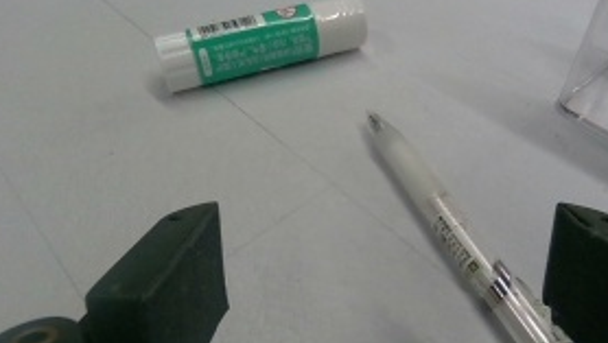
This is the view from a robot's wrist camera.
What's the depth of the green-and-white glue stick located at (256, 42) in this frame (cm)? 21.9 cm
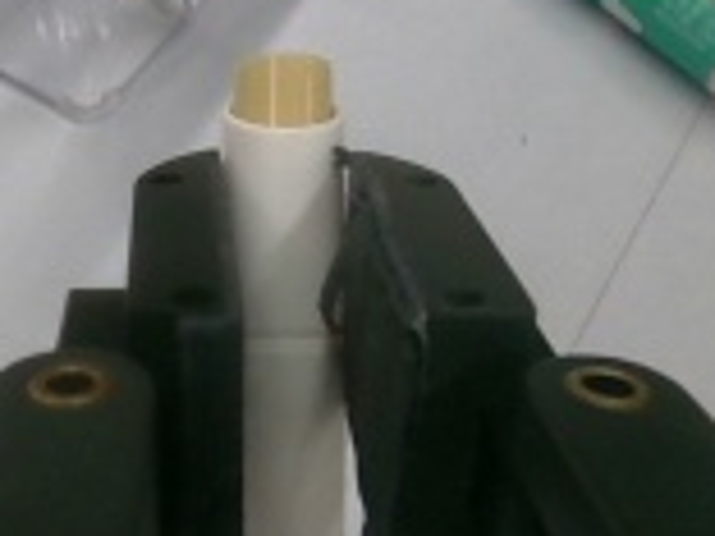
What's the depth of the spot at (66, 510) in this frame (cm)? 6.2 cm
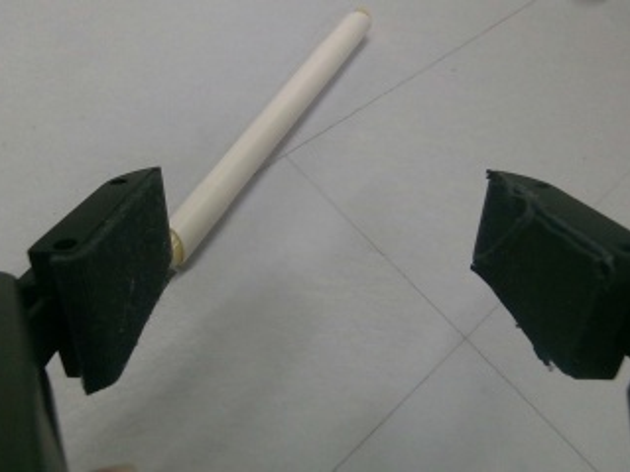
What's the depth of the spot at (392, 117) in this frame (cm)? 17.7 cm
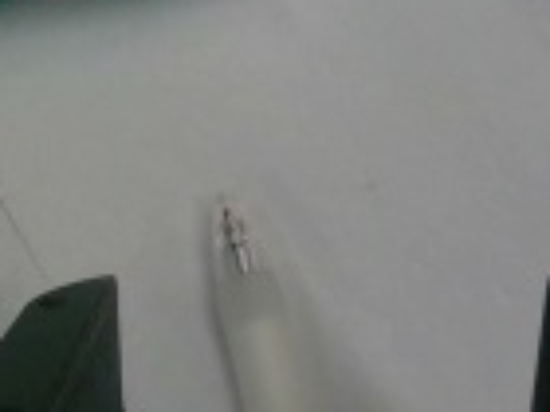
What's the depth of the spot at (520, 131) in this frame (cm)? 17.0 cm
